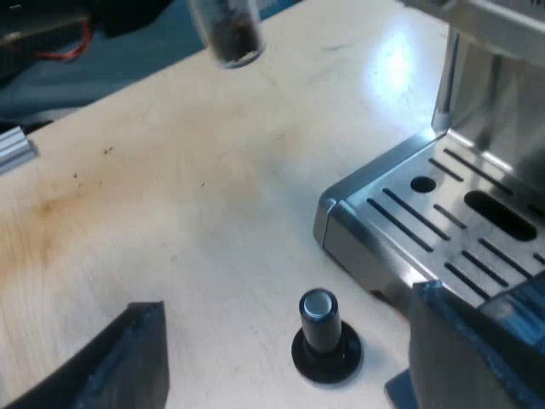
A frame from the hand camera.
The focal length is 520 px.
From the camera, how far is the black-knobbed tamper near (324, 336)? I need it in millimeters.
approximately 340 millimeters
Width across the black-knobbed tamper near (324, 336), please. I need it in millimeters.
approximately 46 millimeters
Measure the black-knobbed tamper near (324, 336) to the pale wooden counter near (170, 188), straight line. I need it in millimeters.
approximately 257 millimeters
